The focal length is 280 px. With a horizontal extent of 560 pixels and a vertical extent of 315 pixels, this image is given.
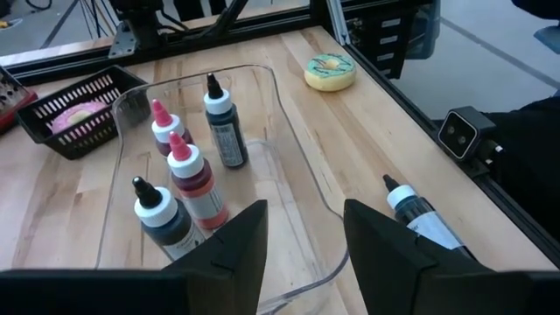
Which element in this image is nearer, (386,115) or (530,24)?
(386,115)

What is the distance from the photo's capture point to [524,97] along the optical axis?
1.642 metres

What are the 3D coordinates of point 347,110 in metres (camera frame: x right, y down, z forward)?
(0.096, -0.072, 0.416)

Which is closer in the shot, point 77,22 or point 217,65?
point 217,65

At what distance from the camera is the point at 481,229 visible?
0.899ft

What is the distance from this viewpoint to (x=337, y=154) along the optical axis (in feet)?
1.177

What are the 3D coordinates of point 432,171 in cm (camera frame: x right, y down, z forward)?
(17.5, 1.3, 32.8)

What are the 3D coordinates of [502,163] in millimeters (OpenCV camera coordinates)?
(233, 3, 297)

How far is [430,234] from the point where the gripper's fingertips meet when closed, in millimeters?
184

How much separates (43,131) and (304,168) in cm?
37.5

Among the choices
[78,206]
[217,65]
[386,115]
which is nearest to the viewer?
[78,206]

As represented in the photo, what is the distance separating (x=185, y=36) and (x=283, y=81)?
0.884 feet

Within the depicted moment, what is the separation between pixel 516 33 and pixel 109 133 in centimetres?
282.5

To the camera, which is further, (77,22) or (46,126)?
(77,22)

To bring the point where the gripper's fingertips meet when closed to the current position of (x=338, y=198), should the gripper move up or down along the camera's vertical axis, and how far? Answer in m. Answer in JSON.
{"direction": "down", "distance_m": 0.023}

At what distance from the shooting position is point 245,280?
0.067 meters

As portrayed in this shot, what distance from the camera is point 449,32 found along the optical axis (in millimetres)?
2239

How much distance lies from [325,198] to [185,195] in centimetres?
14.9

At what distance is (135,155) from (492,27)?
2.831 metres

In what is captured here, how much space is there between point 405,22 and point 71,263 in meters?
0.764

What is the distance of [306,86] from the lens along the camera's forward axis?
1.533 feet

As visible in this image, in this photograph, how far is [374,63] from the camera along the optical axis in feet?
2.373

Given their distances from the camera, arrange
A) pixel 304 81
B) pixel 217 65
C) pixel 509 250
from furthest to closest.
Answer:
pixel 217 65 → pixel 304 81 → pixel 509 250

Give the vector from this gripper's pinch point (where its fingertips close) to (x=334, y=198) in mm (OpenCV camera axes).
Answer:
(48, 23, 205)

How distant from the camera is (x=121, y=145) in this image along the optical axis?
1.308 feet

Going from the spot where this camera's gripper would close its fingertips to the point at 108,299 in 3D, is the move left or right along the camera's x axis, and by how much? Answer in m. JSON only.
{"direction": "left", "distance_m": 0.032}

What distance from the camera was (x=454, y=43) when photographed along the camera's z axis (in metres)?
2.125
